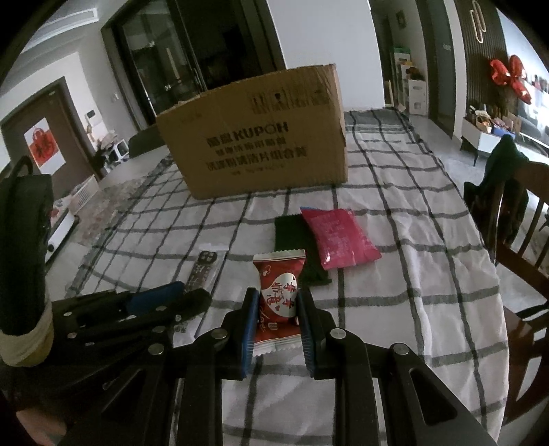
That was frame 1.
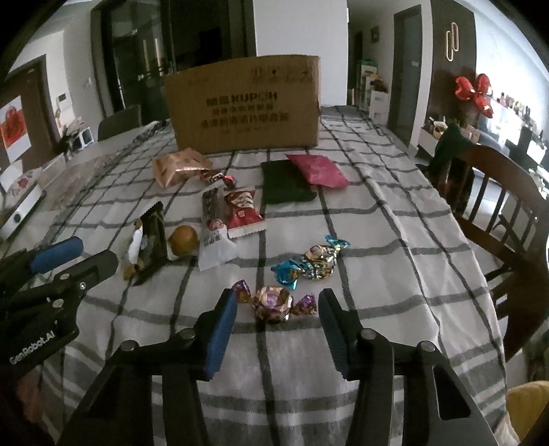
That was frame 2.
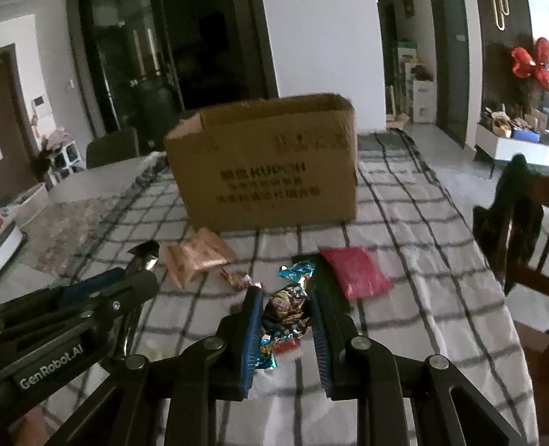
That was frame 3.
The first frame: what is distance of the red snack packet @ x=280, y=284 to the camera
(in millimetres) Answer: about 116 mm
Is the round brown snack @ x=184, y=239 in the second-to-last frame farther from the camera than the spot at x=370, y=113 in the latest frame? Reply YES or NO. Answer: NO
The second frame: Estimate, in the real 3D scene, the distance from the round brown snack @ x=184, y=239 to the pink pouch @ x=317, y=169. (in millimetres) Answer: about 149 mm
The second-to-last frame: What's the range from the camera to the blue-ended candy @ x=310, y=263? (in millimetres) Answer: about 143 mm
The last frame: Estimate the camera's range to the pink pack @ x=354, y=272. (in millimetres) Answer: about 239 mm
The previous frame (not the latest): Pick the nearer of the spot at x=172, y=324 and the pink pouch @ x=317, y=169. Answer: the spot at x=172, y=324
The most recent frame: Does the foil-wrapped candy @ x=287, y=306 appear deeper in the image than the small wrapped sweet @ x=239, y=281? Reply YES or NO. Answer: NO
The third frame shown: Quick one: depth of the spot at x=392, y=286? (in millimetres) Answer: about 241 mm
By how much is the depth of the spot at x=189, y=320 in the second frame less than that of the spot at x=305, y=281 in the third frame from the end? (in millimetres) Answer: 45 mm
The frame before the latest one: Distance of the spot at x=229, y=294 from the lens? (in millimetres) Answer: about 105 mm
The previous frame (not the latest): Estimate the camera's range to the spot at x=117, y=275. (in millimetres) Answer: about 153 mm
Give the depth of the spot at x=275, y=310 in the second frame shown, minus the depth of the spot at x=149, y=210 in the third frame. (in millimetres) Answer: -356 mm
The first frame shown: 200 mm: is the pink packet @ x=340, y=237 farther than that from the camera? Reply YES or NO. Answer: NO
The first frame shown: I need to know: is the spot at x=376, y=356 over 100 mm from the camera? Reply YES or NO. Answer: NO
